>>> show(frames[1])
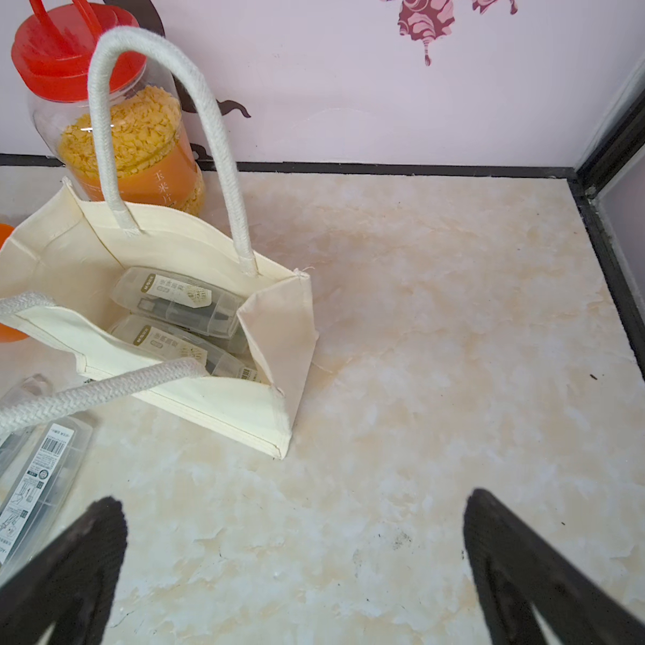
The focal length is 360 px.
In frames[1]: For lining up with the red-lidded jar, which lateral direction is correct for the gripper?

left

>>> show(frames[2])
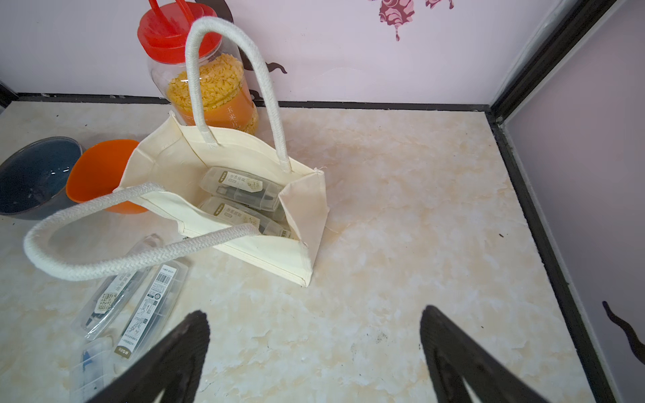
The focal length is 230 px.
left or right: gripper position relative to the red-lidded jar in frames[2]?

right

